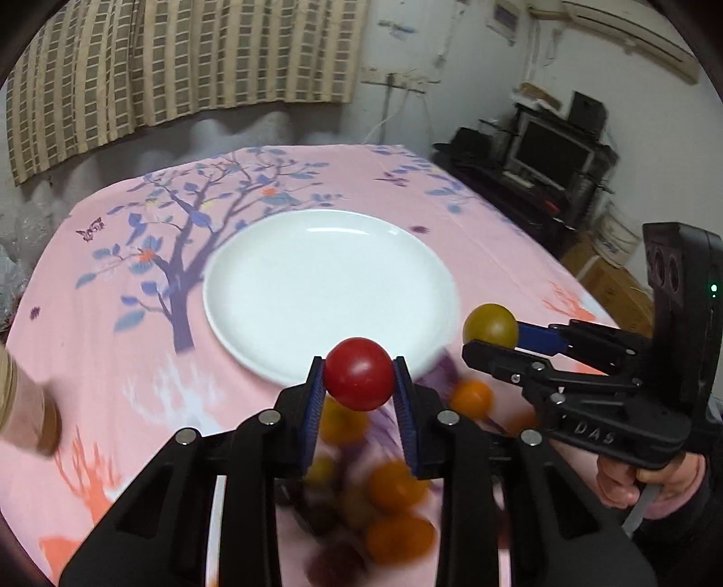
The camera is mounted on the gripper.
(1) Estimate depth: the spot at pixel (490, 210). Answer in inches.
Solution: approx. 19.3 in
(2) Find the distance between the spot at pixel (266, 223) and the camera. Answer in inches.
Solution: approx. 12.9 in
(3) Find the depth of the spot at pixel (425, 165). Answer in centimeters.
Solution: approx. 62.0 cm
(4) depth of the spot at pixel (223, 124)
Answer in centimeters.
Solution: approx. 79.6 cm
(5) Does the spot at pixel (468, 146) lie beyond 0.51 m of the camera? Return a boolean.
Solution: true
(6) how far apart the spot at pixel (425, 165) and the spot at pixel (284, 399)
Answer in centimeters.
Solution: approx. 67.2 cm
